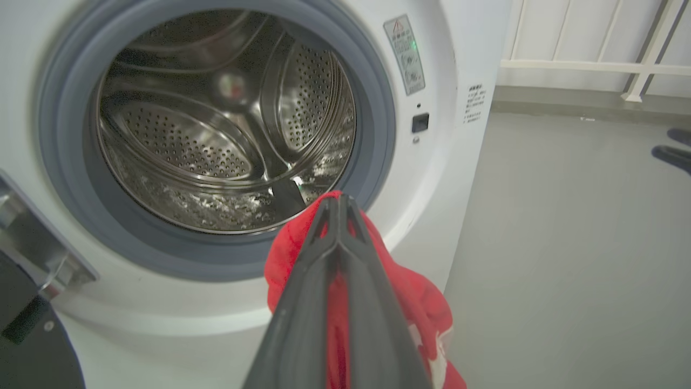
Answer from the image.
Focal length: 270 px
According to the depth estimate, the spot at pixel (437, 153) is 36 cm from the camera.
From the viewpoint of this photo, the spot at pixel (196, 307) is 36 cm away.
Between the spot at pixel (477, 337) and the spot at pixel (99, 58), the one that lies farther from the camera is the spot at pixel (477, 337).
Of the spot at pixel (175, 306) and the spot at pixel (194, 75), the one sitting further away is the spot at pixel (194, 75).
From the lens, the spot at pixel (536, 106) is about 139 cm away.
